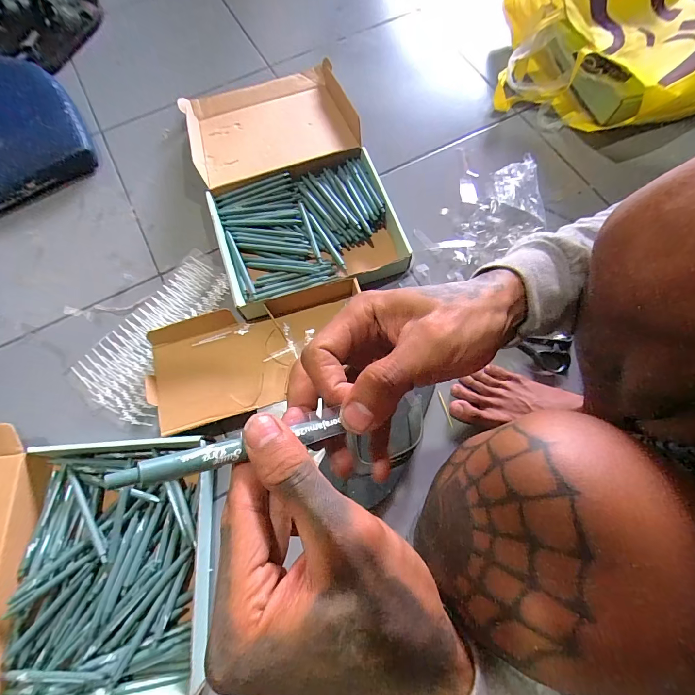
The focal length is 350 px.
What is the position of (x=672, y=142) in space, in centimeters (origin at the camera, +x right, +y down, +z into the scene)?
(63.1, -39.6, 68.5)

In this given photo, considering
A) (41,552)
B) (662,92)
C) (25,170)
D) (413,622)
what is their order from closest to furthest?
(413,622), (41,552), (662,92), (25,170)

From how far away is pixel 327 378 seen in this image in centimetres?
18.8

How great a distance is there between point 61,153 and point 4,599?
729 mm

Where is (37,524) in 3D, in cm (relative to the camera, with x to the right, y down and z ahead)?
(-42.6, 24.3, 48.6)

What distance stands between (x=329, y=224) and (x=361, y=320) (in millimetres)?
476

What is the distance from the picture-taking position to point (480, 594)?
139mm

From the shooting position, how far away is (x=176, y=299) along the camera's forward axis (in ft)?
2.04

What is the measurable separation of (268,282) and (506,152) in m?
0.53

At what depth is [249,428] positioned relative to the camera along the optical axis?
0.522ft

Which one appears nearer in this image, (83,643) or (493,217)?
(83,643)

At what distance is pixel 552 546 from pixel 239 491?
12.4 cm

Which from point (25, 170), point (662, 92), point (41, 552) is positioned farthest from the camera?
point (25, 170)

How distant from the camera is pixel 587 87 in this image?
0.65m

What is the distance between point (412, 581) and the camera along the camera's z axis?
0.14m

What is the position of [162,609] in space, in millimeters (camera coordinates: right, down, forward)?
(-236, 335, 452)

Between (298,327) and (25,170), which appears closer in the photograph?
(298,327)

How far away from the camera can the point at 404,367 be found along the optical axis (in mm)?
169

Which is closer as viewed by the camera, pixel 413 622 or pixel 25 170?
pixel 413 622

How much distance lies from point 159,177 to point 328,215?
0.36 metres

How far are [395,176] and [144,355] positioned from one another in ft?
1.86

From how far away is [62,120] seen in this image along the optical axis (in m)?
0.67

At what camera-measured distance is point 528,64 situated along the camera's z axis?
0.67m
